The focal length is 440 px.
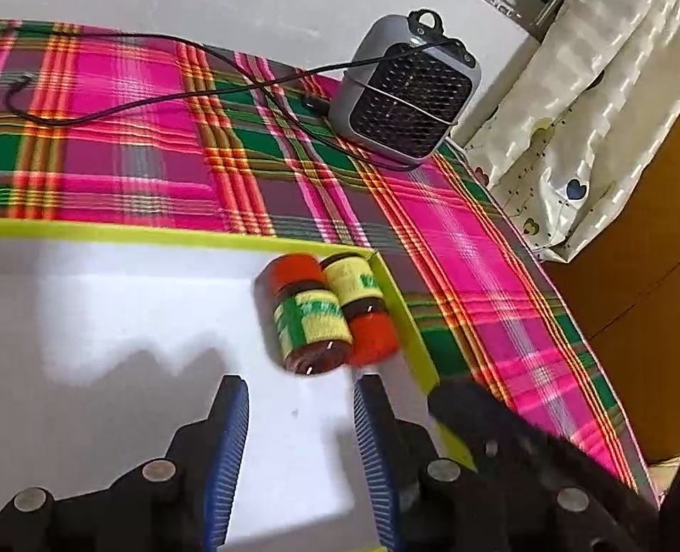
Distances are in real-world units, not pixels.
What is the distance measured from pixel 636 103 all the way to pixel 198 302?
839 millimetres

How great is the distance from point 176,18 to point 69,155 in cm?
37.4

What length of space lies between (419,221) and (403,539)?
0.329 meters

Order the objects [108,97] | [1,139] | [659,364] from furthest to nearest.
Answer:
[659,364]
[108,97]
[1,139]

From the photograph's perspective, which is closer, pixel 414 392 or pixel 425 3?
pixel 414 392

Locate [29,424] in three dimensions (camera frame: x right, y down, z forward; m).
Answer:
(-0.118, 0.058, 0.129)

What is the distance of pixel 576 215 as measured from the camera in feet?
2.543

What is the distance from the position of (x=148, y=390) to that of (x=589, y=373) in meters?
0.386

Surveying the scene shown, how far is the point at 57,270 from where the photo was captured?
0.549ft

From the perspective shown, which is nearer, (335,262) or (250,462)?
(250,462)

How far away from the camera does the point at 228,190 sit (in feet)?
0.906

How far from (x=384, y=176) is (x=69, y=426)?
1.108 ft

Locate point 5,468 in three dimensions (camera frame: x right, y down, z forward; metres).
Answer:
(-0.122, 0.072, 0.114)

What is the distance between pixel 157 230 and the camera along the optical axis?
180 millimetres

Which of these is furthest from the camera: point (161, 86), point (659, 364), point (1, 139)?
point (659, 364)

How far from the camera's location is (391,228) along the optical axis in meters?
0.347

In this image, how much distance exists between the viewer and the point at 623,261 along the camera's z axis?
88.7 centimetres

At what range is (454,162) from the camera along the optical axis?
0.524m

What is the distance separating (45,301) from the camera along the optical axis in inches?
6.37

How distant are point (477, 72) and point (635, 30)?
0.514 metres

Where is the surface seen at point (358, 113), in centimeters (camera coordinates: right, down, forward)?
(1.8, -14.7, 37.5)

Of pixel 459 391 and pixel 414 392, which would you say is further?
pixel 414 392

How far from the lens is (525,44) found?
0.718 metres
